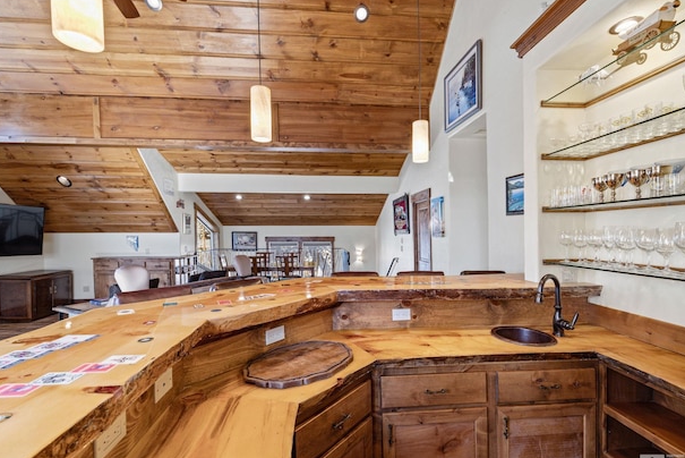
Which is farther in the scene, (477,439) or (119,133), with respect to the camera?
(119,133)

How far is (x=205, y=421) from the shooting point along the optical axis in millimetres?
1120

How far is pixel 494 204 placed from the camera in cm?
339

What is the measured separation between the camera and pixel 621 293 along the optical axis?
187cm

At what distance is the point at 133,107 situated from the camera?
13.5 feet

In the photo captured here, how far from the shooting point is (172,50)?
155 inches

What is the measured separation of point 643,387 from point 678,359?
0.24 meters

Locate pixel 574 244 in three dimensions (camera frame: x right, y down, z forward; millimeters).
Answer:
(1452, 96, 2086)

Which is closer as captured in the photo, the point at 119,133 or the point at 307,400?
the point at 307,400

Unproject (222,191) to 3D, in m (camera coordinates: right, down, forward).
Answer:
(-2.48, -0.78, 6.97)

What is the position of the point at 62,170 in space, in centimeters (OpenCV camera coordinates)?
(-445, -93, 541)

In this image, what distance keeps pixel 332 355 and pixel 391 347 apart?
1.12 ft

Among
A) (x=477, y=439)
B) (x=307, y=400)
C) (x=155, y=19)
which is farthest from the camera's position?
(x=155, y=19)

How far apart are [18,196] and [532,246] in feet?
25.2

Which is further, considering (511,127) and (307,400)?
(511,127)

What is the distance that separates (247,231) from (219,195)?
189cm

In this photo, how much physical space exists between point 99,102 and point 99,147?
4.13ft

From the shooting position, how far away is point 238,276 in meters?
5.58

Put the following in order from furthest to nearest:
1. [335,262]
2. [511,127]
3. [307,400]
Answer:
[335,262]
[511,127]
[307,400]

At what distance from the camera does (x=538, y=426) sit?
5.30ft

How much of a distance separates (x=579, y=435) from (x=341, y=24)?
4195 millimetres

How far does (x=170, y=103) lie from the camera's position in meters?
4.16

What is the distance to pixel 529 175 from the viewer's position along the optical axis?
7.08 feet
